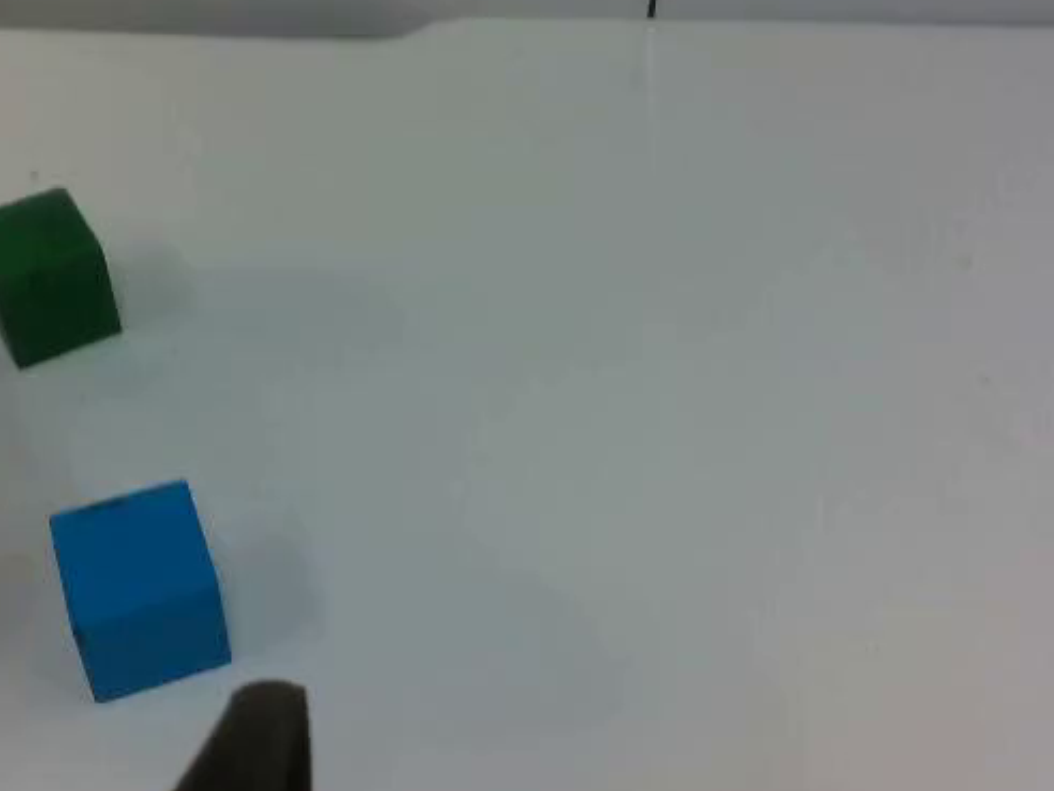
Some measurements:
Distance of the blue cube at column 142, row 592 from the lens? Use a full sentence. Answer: The distance between the lens and the blue cube at column 142, row 592 is 430 millimetres.
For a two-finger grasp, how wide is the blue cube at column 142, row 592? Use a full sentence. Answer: To grasp the blue cube at column 142, row 592, the gripper must open about 49 millimetres.
